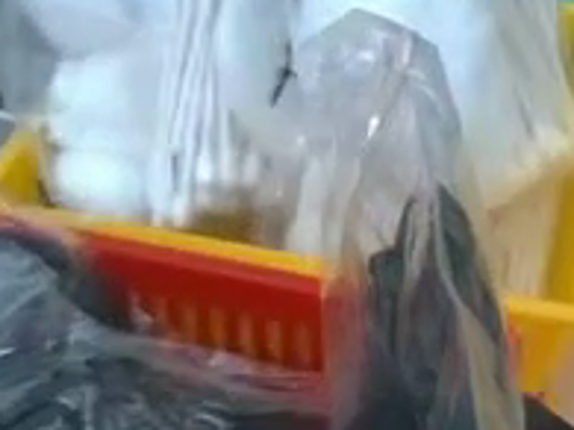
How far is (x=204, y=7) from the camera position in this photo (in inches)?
9.26

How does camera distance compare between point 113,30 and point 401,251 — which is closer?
point 401,251

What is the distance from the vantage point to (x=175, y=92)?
235 millimetres

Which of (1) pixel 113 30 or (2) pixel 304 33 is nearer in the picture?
(2) pixel 304 33

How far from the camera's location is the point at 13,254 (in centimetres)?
20.2

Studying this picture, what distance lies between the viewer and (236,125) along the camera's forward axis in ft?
0.761

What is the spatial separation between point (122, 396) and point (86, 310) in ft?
0.088

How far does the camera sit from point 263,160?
0.230 m

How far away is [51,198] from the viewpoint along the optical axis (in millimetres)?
240

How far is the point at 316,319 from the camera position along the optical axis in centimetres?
20.9

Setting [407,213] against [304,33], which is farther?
[304,33]

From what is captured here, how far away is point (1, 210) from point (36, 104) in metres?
0.037

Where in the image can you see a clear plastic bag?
(16,425)

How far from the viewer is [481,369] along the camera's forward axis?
0.092 meters

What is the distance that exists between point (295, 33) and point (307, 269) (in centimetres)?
5.7

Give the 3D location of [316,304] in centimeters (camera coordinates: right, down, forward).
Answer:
(0.7, 2.0, 20.6)

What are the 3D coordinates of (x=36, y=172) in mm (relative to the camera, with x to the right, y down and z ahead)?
(-61, -10, 243)
